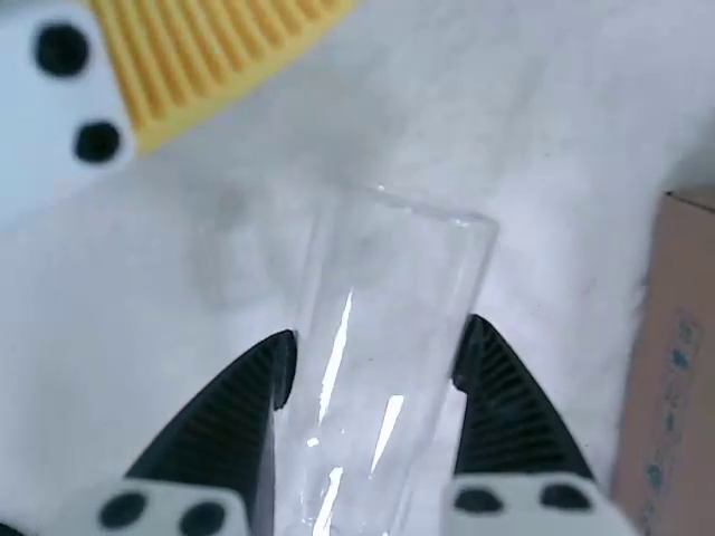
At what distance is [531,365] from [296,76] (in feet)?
0.416

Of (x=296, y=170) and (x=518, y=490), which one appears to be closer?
(x=518, y=490)

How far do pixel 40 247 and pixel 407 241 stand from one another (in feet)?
0.373

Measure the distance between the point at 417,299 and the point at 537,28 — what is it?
0.086m

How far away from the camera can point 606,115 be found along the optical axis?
0.499 feet

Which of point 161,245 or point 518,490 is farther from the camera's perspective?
point 161,245

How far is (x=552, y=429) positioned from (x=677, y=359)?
0.092 m

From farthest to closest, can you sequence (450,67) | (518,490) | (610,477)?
(610,477) > (450,67) > (518,490)

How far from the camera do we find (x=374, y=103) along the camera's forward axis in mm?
146

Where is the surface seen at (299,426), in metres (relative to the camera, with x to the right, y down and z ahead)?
(-0.023, 0.055, 0.177)

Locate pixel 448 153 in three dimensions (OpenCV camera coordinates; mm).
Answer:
(25, -35, 153)

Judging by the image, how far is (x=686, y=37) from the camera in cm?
14.6

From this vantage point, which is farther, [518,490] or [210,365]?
[210,365]

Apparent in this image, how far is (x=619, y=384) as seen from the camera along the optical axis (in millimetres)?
189

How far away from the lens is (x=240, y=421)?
0.319 ft

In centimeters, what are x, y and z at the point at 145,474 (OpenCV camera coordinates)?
(-3.5, 3.3, 8.1)

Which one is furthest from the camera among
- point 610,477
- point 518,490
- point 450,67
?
point 610,477

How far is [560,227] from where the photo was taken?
16.4cm

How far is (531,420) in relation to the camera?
0.311ft

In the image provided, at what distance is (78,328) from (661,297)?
0.192 m

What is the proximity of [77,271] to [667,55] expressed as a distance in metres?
0.190

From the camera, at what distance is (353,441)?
17.9 cm

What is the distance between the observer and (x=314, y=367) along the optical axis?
17.0 centimetres
